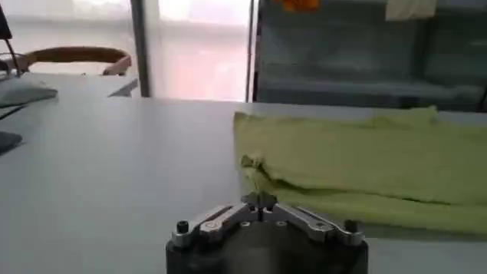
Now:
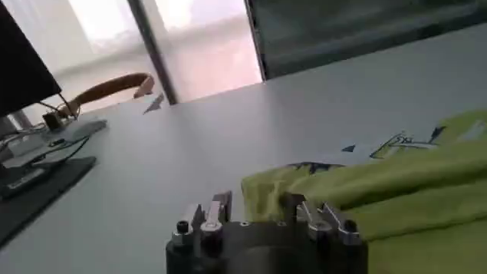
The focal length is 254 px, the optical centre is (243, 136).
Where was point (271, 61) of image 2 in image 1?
[263, 83]
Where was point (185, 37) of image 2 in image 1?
[178, 30]
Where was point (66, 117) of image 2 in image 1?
[6, 71]
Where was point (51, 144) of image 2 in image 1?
out of view
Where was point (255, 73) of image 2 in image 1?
[238, 89]
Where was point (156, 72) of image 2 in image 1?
[136, 56]
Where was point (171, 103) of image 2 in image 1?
[143, 95]
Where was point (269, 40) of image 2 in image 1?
[263, 61]
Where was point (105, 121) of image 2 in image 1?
[55, 91]
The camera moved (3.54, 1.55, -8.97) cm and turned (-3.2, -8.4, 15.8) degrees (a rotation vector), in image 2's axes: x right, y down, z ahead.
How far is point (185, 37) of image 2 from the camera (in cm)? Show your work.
In image 1: (178, 30)
Lens distortion: small
Without the rotation = (178, 30) rotated by (3.2, 8.4, -15.8) degrees = (187, 34)
Parallax in y = 34 - 37 = -3 px, too small to triangulate
Depth ~ 165.8 cm
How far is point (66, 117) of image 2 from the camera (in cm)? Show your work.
In image 1: (6, 71)
Lens distortion: small
Without the rotation = (6, 71) rotated by (3.2, 8.4, -15.8) degrees = (57, 120)
Parallax in x = 57 - 66 = -9 px, too small to triangulate
Depth ~ 88.0 cm
